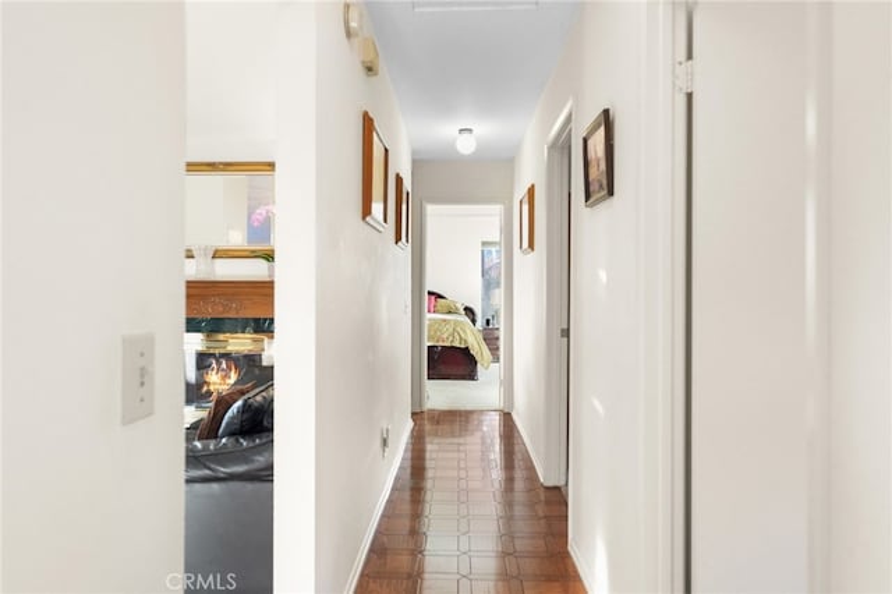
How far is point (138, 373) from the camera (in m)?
0.713
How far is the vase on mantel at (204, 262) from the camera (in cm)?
452.0
